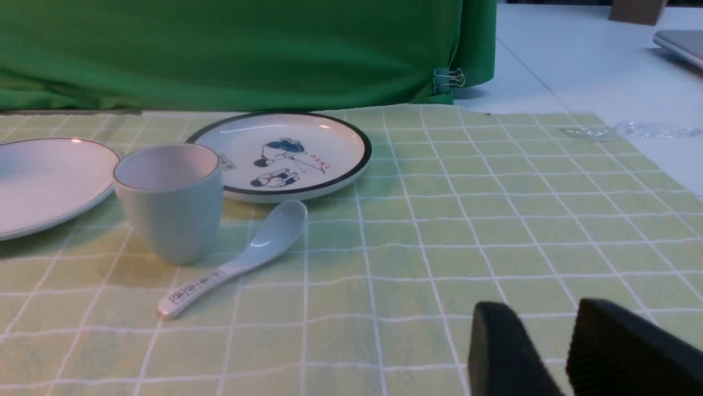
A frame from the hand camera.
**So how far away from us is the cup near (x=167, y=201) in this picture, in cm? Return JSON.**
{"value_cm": 33.7}

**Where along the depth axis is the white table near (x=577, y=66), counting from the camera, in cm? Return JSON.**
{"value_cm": 73.8}

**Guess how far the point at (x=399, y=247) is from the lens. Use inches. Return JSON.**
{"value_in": 15.7}

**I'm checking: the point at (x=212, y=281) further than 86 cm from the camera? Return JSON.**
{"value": false}

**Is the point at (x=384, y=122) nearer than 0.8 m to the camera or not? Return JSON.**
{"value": true}

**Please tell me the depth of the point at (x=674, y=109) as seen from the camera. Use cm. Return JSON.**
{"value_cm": 61.0}

